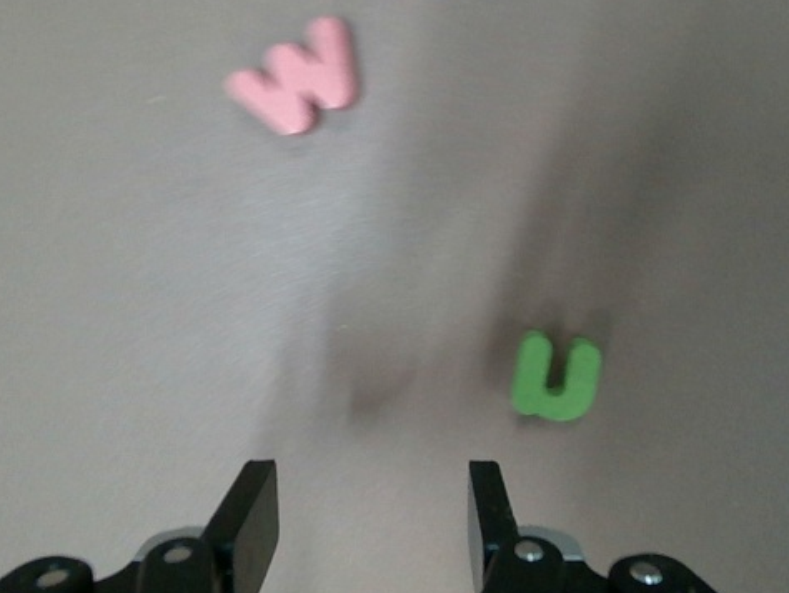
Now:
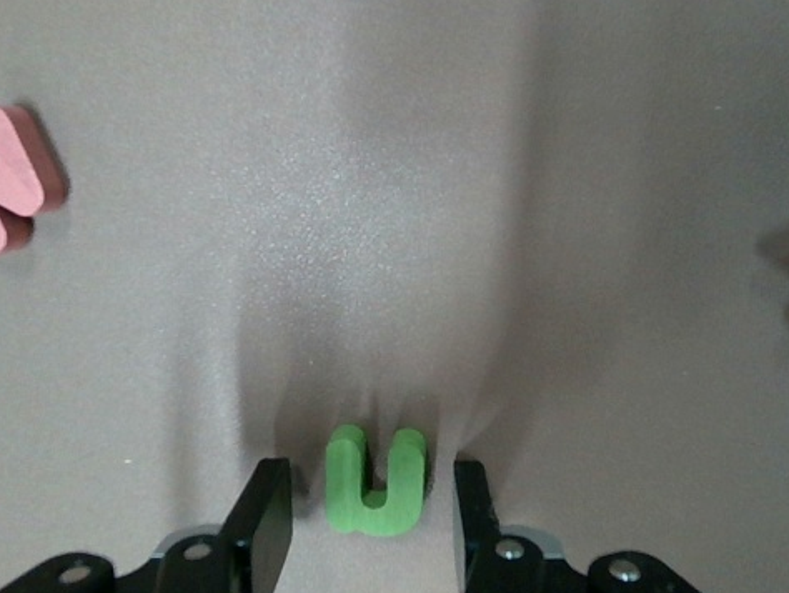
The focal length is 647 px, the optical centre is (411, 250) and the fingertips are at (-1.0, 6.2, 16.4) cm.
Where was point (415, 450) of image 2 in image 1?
[594, 351]
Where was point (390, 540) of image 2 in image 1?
[563, 424]
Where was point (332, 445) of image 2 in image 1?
[523, 343]
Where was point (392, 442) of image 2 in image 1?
[572, 345]
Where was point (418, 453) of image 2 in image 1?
[596, 355]
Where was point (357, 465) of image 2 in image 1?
[544, 360]
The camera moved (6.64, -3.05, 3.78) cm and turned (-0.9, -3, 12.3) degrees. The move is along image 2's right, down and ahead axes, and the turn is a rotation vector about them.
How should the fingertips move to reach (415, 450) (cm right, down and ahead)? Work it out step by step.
In image 1: (594, 351)
Lens distortion: small
Without the rotation = (594, 351) rotated by (0.9, 3, -12.3) degrees = (647, 297)
Parallax in x = 647 − 415 = 232 px
Pixels from centre = 647 − 411 = 236 px
Depth = (focal length × move right − pixels from centre × move ahead) ÷ parallax = (647 × 6.64 − 236 × 3.78) ÷ 232 = (4296.08 − 892.08) ÷ 232 = 3404 ÷ 232 = 14.7 cm
Right of the camera = (x − centre x) × depth ÷ focal length = (415 − 411) × 14.7 ÷ 647 = 0.1 cm
Down from the camera = (y − centre y) × depth ÷ focal length = (450 − 250) × 14.7 ÷ 647 = 4.5 cm
From the fingertips = (right, down, depth) − fingertips = (0.1, 4.5, 14.7) − (-1.0, 6.2, 16.4) = (1.1, -1.7, -1.7) cm
Would closing now pinch that exact spot? maybe
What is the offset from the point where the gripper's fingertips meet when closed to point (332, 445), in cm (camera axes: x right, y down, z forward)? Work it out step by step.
In image 1: (523, 343)
Lens distortion: small
Without the rotation = (523, 343) rotated by (0.9, 3, -12.3) degrees = (574, 304)
Parallax in x = 574 − 332 = 242 px
Pixels from centre = 574 − 411 = 163 px
Depth = (focal length × move right − pixels from centre × move ahead) ÷ parallax = (647 × 6.64 − 163 × 3.78) ÷ 242 = (4296.08 − 616.14) ÷ 242 = 3679.94 ÷ 242 = 15.2 cm
Right of the camera = (x − centre x) × depth ÷ focal length = (332 − 411) × 15.2 ÷ 647 = -1.9 cm
Down from the camera = (y − centre y) × depth ÷ focal length = (445 − 250) × 15.2 ÷ 647 = 4.6 cm
From the fingertips = (right, down, depth) − fingertips = (-1.9, 4.6, 15.2) − (-1.0, 6.2, 16.4) = (-0.9, -1.6, -1.2) cm
Would closing now pinch that exact spot? maybe
